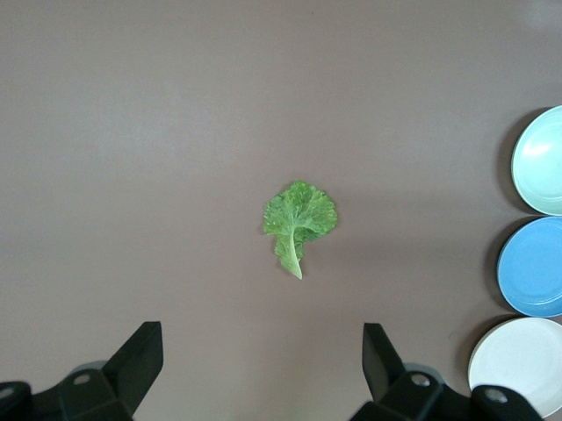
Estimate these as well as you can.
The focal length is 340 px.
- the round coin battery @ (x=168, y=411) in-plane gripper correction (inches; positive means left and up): no round coin battery in view
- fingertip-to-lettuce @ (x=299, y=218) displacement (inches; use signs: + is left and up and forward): [-1.5, +0.6, +17.6]
